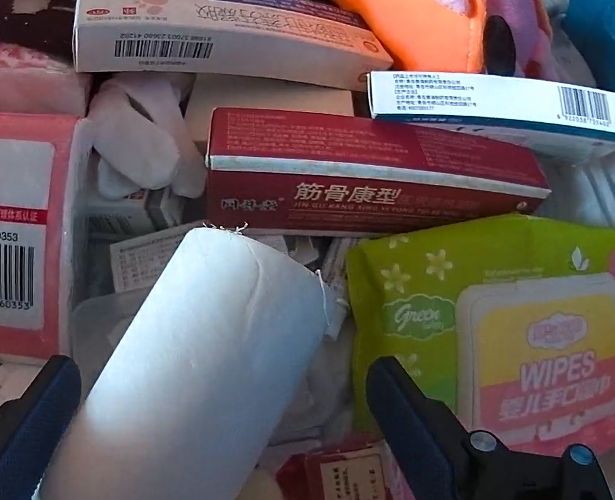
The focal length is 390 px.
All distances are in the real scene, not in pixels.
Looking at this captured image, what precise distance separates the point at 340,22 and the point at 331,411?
0.522 ft

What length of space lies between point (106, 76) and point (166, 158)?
5.7cm

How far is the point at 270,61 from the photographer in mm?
136

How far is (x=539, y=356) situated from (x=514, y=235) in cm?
4.9

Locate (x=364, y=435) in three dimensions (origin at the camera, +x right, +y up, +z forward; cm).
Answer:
(2.2, -6.4, 12.5)

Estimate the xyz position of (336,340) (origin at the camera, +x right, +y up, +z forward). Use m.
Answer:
(0.012, -0.034, 0.146)

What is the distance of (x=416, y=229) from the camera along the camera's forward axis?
15.9 cm

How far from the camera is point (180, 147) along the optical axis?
0.424ft

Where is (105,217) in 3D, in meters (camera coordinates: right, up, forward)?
(-0.079, 0.013, 0.139)

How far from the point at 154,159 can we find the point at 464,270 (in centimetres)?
12.0

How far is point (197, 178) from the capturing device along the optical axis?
133mm

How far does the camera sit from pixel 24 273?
9.3 cm

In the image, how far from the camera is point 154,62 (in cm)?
11.9

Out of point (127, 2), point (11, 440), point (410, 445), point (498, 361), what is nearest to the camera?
point (11, 440)

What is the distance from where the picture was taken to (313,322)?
0.085 meters

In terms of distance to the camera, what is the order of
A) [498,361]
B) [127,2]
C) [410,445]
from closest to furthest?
1. [410,445]
2. [127,2]
3. [498,361]

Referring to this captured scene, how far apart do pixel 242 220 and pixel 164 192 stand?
0.100 feet

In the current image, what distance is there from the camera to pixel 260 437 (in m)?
0.081

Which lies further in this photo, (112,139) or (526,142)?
(526,142)

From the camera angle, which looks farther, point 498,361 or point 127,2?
point 498,361

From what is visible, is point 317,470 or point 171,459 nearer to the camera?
point 171,459

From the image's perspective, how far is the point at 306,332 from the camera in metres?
0.084

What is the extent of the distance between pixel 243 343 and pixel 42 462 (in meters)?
0.055
